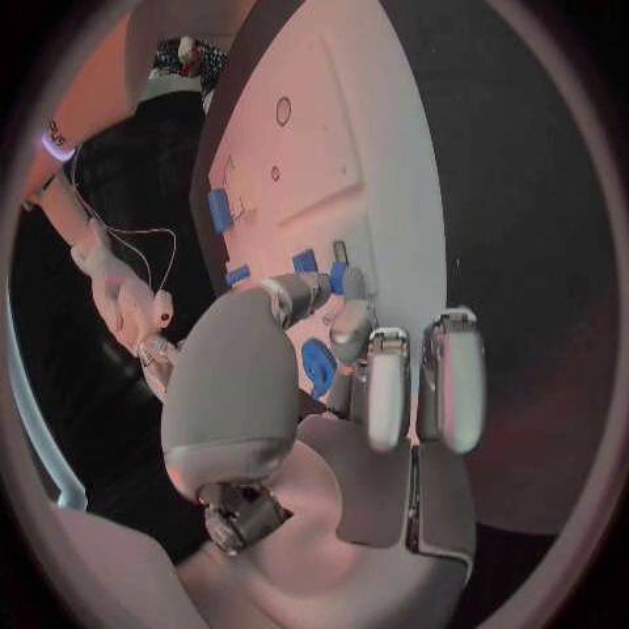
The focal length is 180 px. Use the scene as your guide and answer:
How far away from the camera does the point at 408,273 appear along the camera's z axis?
0.11 meters

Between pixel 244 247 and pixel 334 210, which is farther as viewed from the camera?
pixel 244 247

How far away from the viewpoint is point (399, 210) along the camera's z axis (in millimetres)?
101

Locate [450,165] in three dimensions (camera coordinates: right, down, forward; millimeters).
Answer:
(75, -68, 70)

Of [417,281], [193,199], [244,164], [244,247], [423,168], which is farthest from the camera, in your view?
[193,199]

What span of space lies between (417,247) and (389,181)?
3.9 centimetres

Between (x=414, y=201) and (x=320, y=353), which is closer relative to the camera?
(x=414, y=201)

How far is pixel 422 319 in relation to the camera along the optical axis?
0.380ft

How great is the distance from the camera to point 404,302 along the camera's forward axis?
4.80 inches

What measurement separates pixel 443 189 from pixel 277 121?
5.93 inches

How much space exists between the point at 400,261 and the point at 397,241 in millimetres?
11

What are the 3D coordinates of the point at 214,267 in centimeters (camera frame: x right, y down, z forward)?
(-32.6, -12.1, 50.4)

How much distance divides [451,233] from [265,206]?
18.5 centimetres

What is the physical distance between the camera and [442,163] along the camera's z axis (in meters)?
0.07

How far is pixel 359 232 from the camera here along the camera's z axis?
0.401 feet

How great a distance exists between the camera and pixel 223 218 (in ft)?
0.84

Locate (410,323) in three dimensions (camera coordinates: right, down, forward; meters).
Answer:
(0.071, 0.005, 0.124)

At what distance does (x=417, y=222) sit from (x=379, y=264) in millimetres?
38

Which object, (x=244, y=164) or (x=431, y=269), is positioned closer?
(x=431, y=269)

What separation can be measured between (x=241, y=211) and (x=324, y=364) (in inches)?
7.43

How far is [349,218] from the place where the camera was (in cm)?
12.4

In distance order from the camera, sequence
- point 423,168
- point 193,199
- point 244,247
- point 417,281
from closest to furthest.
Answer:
point 423,168, point 417,281, point 244,247, point 193,199

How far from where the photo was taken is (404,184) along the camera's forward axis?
0.09 metres
